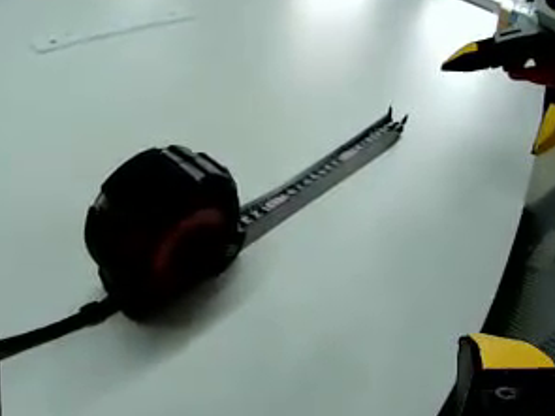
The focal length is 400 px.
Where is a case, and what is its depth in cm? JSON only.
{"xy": [162, 226], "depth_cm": 17.7}
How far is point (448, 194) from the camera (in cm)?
34.3
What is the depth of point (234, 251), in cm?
24.3
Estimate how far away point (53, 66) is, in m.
0.463
